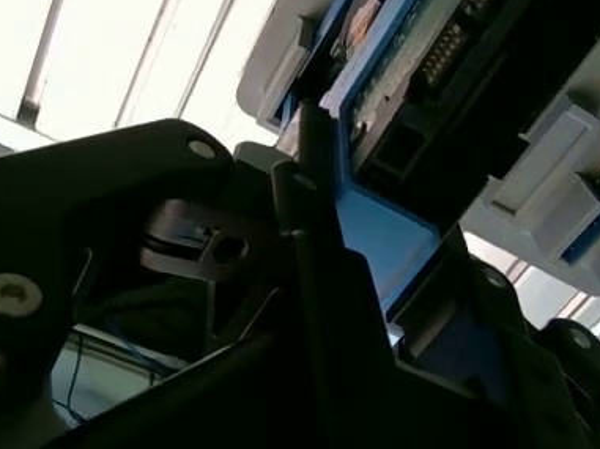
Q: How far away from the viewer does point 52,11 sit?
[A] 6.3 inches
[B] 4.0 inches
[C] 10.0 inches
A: C
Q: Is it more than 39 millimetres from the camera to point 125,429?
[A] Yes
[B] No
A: A
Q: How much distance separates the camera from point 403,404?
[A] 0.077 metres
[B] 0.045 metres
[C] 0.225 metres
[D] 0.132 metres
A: A
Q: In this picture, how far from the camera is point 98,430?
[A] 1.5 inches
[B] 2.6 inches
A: B
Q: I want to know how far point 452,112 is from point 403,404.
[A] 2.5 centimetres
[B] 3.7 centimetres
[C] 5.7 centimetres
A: C
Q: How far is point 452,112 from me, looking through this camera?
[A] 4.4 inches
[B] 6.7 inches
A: A
